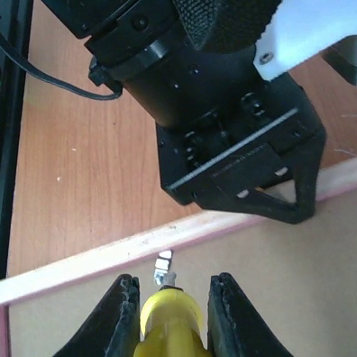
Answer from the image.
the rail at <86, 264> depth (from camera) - 24 cm
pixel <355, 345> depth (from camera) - 19 cm
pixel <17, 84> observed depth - 33 cm
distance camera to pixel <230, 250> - 23 cm
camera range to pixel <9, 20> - 37 cm
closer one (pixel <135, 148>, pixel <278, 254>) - pixel <278, 254>
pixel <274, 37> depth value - 14 cm
